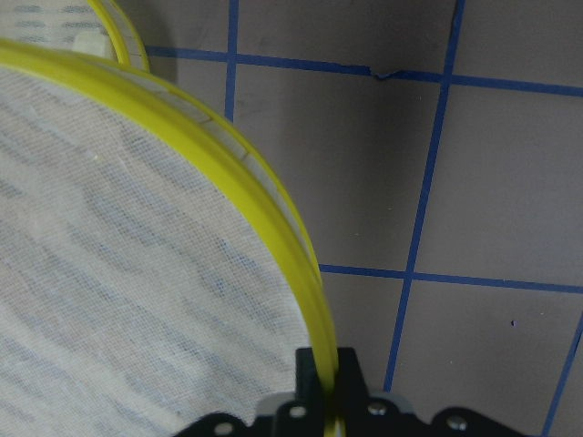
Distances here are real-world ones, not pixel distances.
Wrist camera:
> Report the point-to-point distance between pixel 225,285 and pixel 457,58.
About 41.4 cm.
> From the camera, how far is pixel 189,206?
About 15.0 cm.
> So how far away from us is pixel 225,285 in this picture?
About 16.0 cm.
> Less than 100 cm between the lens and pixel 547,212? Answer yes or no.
Yes.
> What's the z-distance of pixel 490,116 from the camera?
About 47.8 cm.
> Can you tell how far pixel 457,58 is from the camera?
About 46.0 cm.
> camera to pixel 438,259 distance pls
About 53.0 cm.
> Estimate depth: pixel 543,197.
About 50.5 cm.
